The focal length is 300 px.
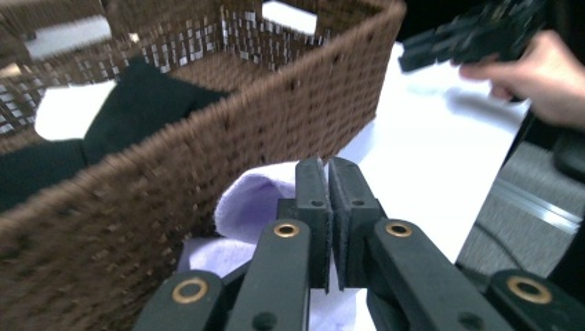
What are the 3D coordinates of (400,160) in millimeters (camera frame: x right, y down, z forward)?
(108, -5, 301)

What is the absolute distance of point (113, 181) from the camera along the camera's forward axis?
118 millimetres

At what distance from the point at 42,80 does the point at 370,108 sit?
0.328 metres

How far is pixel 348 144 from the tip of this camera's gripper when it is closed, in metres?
0.209

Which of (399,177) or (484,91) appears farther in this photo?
(484,91)

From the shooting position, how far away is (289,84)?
0.178 meters

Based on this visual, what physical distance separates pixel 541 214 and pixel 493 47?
1104mm

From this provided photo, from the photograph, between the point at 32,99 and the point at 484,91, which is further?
the point at 484,91

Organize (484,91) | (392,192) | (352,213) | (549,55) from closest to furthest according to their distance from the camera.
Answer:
(352,213)
(392,192)
(549,55)
(484,91)

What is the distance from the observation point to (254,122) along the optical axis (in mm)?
169

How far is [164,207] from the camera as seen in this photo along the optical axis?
146 mm

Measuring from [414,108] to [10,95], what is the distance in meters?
0.422

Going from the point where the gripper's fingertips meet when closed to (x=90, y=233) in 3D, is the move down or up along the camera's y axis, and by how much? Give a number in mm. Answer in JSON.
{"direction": "down", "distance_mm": 20}

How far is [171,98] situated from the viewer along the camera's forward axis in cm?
30.1

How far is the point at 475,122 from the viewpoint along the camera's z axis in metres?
0.356

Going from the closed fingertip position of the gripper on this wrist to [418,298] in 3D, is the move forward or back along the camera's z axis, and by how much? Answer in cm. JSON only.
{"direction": "back", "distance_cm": 6.3}

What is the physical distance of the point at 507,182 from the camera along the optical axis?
119.7 centimetres

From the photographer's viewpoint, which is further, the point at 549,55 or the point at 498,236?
the point at 498,236

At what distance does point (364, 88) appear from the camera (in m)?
0.280

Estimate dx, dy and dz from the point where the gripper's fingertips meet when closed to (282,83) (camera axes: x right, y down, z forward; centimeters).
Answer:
(-1.6, -5.5, 5.8)

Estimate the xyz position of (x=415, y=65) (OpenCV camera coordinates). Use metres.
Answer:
(0.146, -0.119, 0.355)

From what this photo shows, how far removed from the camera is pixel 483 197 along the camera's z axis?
0.898 feet

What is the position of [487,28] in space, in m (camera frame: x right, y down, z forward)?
(0.196, -0.139, 0.299)

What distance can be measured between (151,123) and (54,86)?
11.1 cm

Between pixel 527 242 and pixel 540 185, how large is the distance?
32.0 centimetres

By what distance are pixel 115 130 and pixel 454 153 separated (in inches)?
13.31

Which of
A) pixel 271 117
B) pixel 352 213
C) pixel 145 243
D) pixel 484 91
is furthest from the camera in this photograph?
pixel 484 91
